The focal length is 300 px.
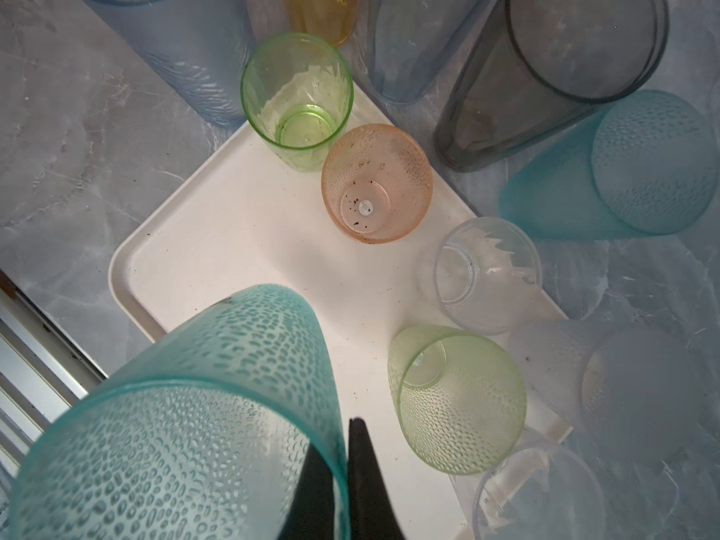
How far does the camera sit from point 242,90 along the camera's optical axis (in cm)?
18.9

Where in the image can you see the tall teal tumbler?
[186,420]

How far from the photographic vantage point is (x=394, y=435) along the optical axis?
27.7 cm

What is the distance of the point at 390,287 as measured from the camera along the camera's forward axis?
277 millimetres

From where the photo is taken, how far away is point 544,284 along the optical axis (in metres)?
0.30

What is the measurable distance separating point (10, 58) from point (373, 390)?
1.401ft

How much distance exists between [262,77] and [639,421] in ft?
1.04

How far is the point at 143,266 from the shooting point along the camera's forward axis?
0.26 m

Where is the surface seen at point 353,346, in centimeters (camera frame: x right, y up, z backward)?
(-0.7, -6.3, -27.4)

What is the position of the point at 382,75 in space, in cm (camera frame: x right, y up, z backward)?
(1.8, 14.9, -24.4)

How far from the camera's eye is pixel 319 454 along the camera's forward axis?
0.08m

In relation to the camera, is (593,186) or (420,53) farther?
(420,53)

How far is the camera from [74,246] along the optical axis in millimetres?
255

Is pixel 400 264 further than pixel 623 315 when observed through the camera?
No

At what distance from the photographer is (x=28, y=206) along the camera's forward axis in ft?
0.82

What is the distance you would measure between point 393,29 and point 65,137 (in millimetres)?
292

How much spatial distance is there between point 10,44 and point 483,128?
1.344 feet

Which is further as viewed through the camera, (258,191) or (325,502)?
(258,191)
